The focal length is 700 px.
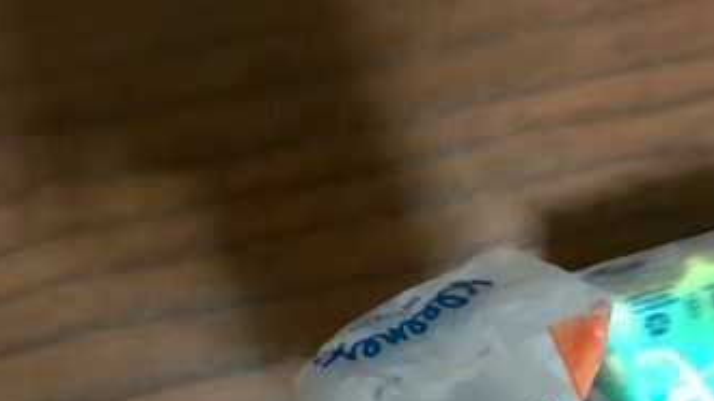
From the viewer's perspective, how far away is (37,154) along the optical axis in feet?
0.496

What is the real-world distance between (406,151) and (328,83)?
0.075 feet

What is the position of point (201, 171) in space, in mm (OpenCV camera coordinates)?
(-33, -6, 155)

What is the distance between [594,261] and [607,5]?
6.0 cm

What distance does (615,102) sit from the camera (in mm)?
162

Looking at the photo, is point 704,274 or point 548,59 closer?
point 704,274

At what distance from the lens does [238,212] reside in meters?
0.156

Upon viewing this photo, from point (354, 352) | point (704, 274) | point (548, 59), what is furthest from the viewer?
point (548, 59)

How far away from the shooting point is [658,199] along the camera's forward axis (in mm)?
165

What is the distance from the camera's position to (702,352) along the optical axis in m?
0.137

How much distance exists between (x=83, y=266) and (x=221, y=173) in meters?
0.036

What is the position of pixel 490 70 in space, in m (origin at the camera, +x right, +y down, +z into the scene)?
(0.030, -0.029, 0.159)

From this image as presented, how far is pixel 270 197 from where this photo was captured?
15.7 cm

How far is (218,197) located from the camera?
6.12 inches

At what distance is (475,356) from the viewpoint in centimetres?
7.5

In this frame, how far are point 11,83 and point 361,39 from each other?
7.2 centimetres

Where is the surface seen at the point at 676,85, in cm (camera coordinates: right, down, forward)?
(7.6, -2.7, 16.3)

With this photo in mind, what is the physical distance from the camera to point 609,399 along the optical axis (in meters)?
0.147

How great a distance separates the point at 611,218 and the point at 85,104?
12.1 centimetres

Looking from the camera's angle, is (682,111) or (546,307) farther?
(682,111)

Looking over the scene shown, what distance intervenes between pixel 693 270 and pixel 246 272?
0.096 meters

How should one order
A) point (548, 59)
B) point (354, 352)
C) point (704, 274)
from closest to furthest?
point (354, 352)
point (704, 274)
point (548, 59)

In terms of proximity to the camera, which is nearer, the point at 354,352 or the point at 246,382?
the point at 354,352
